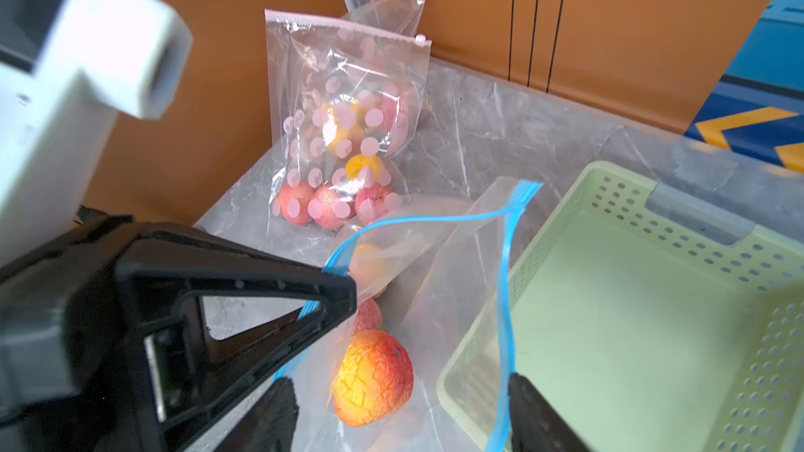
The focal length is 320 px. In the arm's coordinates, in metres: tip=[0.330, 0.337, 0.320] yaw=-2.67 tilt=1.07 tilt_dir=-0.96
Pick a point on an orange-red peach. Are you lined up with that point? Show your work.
Orange-red peach: pixel (373, 384)
Going straight down, the gripper lands at: (465, 426)
Gap right in the picture ≈ -0.058 m
Gap up in the picture ≈ 0.021 m
Picture right, in the arm's axes = (cos(yaw), sin(yaw)) = (cos(-2.67), sin(-2.67)) = (-0.891, -0.454)
Picture up, in the arm's axes = (-sin(yaw), cos(yaw)) = (0.454, -0.891)
Move = gap right × picture right + gap up × picture up = -0.058 × (-0.891, -0.454) + 0.021 × (0.454, -0.891) = (0.061, 0.008) m
Goal = tip + move = (0.330, 0.337) + (0.061, 0.008) = (0.391, 0.345) m
Distance to move = √(0.061² + 0.008²) = 0.062 m
Lined up (within 0.02 m)? 0.062 ≥ 0.02, so no
